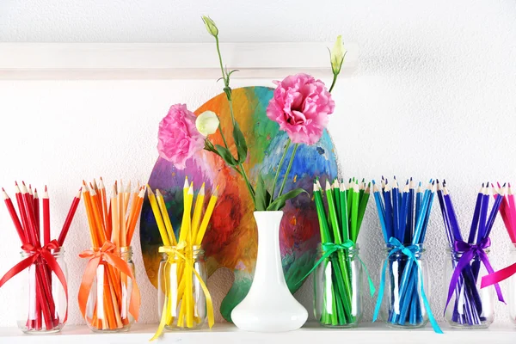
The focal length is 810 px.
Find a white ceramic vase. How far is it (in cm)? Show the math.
Location: (269, 285)
Edges: (268, 211), (269, 331)
Size in pixels = sqrt((269 - 268)^2 + (331 - 211)^2) = 120 px
True size: about 14.1 cm
Depth = focal length * true size / size in pixels = 810 * 14.1 / 120 = 95.2 cm
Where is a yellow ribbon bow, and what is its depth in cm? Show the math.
Location: (203, 285)
Edges: (161, 334), (181, 241)
Size in pixels = sqrt((181 - 161)^2 + (334 - 241)^2) = 95 px
True size: about 11.5 cm
Depth = focal length * true size / size in pixels = 810 * 11.5 / 95 = 98.1 cm
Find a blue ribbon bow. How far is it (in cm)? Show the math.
Location: (414, 260)
Edges: (392, 237), (436, 332)
Size in pixels = sqrt((436 - 392)^2 + (332 - 237)^2) = 105 px
True size: about 12.4 cm
Depth = focal length * true size / size in pixels = 810 * 12.4 / 105 = 95.7 cm
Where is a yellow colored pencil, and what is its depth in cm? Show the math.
Location: (188, 253)
Edges: (188, 327), (192, 182)
Size in pixels = sqrt((192 - 188)^2 + (327 - 182)^2) = 145 px
True size: about 17.3 cm
Depth = focal length * true size / size in pixels = 810 * 17.3 / 145 = 96.6 cm
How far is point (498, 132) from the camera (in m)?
1.069
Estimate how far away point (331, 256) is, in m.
0.987
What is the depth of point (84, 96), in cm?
107.8
